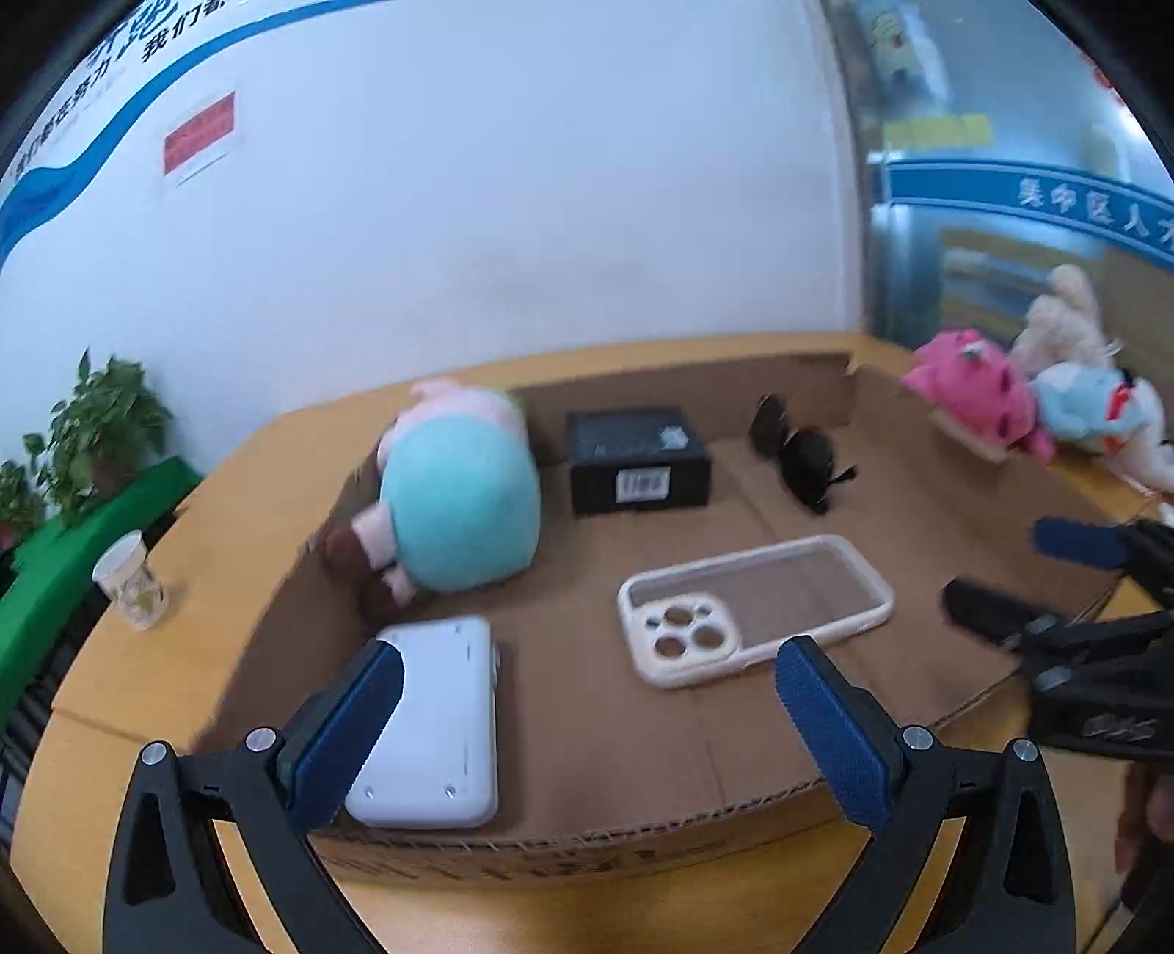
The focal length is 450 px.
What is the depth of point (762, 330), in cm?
87.2
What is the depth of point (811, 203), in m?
0.72
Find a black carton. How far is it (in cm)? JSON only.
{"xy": [639, 459], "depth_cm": 30.0}
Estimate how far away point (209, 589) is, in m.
0.30
